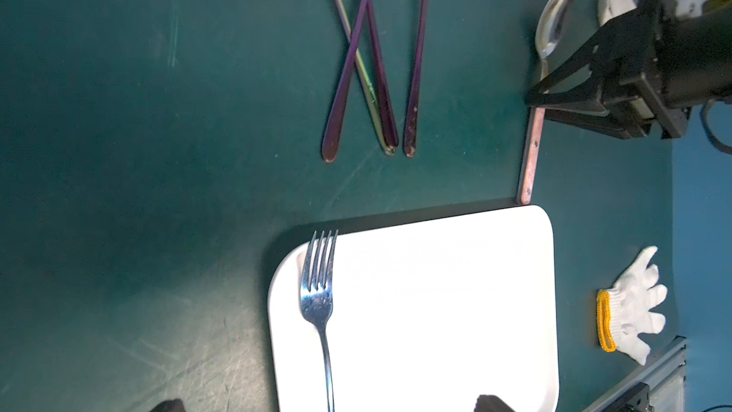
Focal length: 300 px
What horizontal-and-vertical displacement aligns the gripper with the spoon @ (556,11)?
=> Move the gripper 21.6 cm right and 12.4 cm up.
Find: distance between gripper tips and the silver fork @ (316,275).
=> That's about 9.6 cm.
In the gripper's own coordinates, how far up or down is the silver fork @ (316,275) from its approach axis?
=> The gripper's vertical error to the silver fork @ (316,275), expressed in its own frame, is 2.9 cm down.
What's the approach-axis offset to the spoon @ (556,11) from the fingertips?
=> 27.6 cm in the pointing direction.
